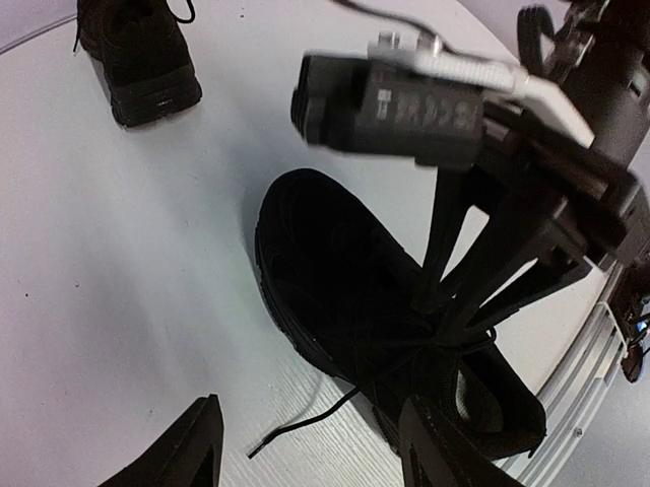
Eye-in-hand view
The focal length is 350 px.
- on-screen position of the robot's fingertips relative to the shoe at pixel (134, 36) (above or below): below
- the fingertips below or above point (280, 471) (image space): above
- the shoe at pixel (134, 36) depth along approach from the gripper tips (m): 0.20
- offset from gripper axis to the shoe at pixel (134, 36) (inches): 6 to the left / 5 up
